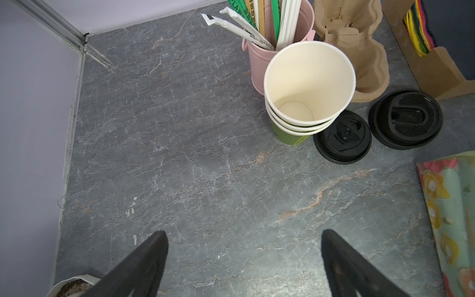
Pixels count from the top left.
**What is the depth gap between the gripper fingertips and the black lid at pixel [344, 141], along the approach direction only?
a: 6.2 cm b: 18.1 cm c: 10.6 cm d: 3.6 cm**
b

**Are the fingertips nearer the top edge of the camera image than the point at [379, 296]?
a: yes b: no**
a

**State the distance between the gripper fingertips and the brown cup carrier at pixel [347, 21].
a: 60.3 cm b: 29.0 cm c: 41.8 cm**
c

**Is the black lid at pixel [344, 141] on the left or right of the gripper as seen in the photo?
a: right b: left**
a

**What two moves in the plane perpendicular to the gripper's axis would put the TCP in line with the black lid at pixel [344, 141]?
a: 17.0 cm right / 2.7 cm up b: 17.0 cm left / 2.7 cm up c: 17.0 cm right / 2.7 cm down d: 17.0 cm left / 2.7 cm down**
c

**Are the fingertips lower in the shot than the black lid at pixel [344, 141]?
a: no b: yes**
b

